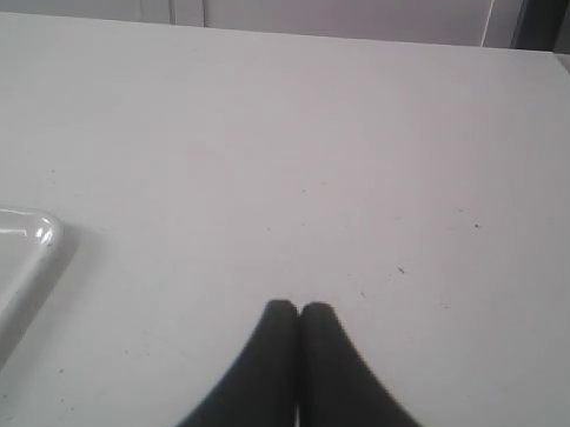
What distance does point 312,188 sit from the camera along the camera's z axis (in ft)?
1.455

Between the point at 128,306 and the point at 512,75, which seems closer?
the point at 128,306

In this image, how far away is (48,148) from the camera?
477 millimetres

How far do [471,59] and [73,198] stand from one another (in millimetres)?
476

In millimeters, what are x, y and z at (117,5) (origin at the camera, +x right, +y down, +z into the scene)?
(-340, -424, 1180)

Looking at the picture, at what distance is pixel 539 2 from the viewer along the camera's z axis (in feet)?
3.434

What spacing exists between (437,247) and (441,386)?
112 millimetres

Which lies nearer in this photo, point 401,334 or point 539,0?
point 401,334

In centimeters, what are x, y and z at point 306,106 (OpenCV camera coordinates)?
(2.1, -10.3, 55.5)

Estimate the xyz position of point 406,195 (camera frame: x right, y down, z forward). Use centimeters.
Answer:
(9.3, -1.4, 44.1)

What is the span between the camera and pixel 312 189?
1.450 ft

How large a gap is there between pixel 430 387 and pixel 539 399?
56 mm

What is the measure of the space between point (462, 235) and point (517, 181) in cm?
9.4

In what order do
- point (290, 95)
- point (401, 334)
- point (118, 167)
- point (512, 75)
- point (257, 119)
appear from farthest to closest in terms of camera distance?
point (512, 75) → point (290, 95) → point (257, 119) → point (118, 167) → point (401, 334)

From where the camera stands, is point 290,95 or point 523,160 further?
point 290,95

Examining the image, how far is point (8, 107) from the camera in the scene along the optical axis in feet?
1.744

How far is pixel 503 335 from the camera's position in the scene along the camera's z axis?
1.103 feet

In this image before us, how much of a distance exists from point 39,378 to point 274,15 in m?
0.957

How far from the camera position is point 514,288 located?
0.367m

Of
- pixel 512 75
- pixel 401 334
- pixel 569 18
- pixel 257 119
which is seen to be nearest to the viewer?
pixel 401 334

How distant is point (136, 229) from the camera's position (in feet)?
1.304

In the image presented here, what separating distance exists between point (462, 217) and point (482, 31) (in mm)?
817

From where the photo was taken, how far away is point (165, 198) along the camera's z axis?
1.402ft
